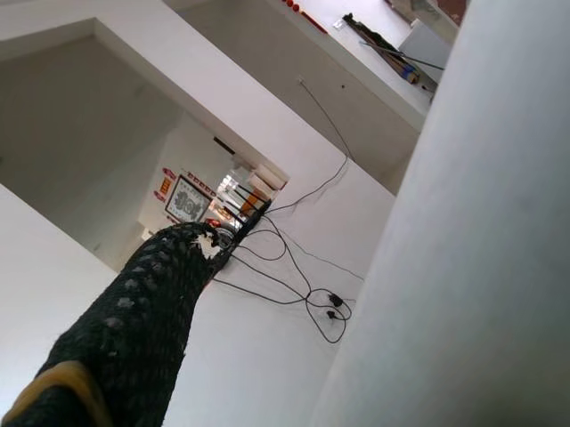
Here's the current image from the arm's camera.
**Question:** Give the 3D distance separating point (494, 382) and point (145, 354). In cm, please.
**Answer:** 14.3

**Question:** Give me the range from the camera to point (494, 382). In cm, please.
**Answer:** 14.4

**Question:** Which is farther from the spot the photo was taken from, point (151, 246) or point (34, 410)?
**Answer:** point (151, 246)

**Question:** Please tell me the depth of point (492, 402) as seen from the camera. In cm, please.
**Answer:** 14.4

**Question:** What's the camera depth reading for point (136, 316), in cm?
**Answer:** 6.4

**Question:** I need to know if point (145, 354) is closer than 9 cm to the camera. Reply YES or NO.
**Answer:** YES.

